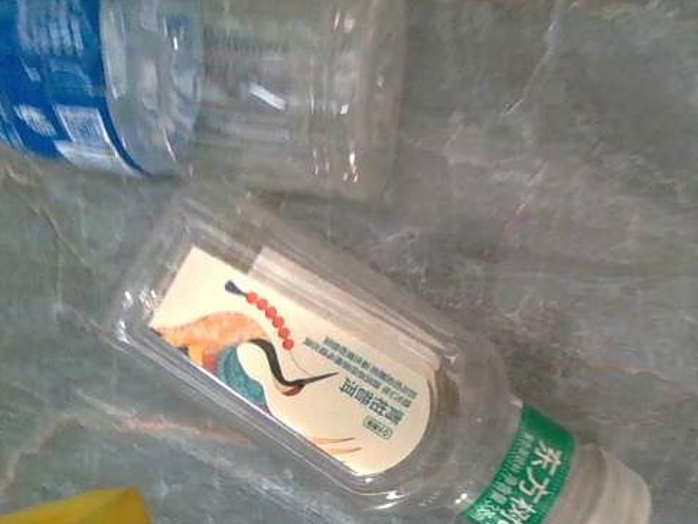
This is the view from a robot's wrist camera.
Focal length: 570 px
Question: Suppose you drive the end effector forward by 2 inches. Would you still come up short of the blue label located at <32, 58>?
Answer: Yes.

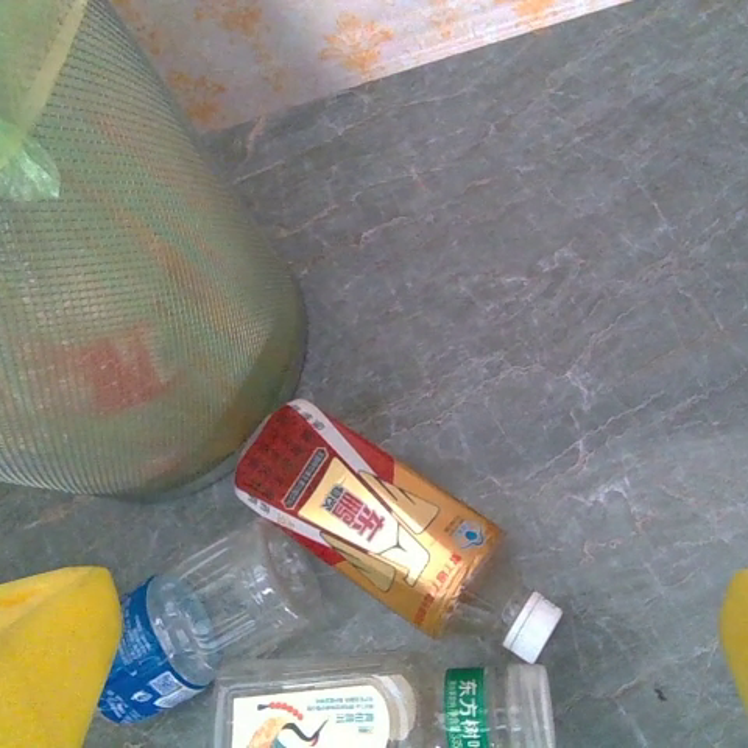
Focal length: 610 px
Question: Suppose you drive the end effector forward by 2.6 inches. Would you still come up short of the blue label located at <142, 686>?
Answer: Yes.

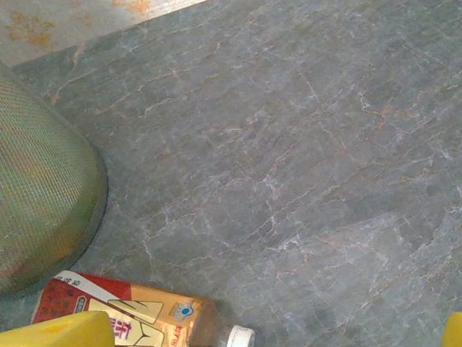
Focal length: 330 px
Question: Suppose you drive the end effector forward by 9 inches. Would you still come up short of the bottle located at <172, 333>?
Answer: No.

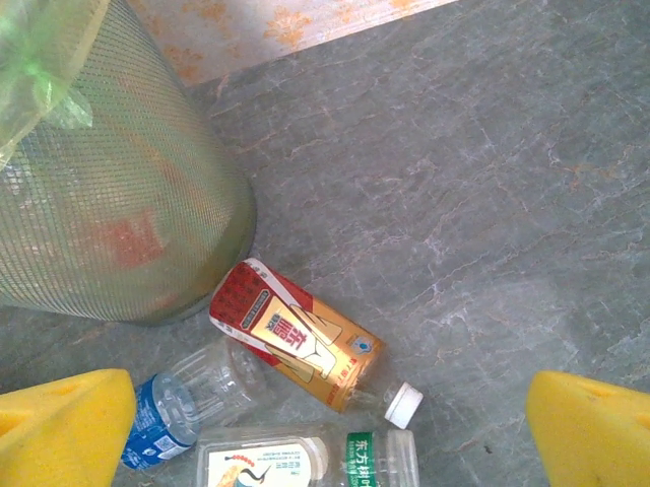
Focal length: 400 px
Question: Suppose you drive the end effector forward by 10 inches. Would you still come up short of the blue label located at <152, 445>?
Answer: No.

